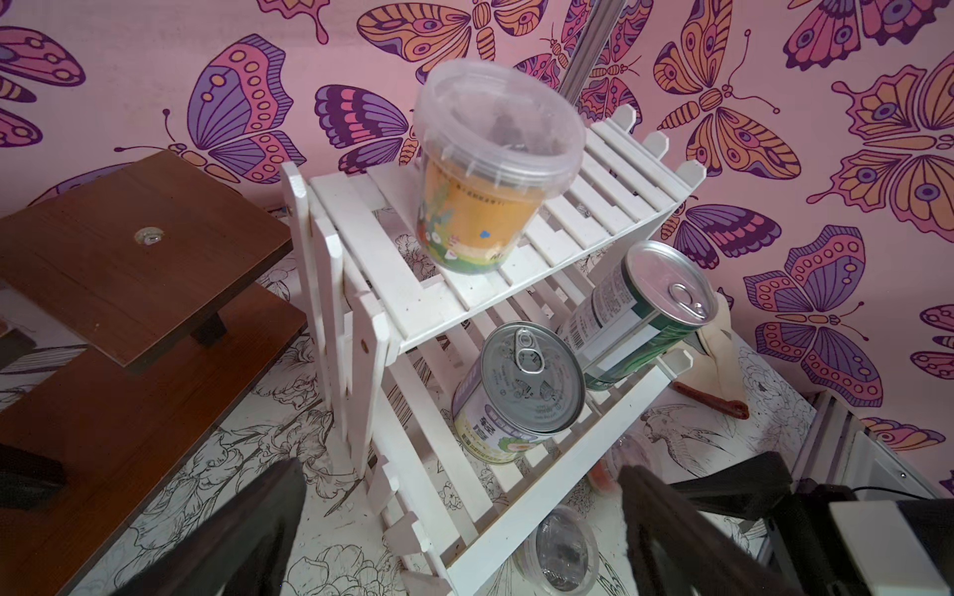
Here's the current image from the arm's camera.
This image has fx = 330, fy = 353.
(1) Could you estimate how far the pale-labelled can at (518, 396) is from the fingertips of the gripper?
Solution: 0.123 meters
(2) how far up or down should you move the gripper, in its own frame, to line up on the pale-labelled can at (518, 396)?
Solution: down by 0.063 meters
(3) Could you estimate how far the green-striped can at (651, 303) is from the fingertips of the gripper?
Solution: 0.195 meters
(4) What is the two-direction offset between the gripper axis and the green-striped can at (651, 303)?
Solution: right by 0.131 meters; down by 0.023 meters
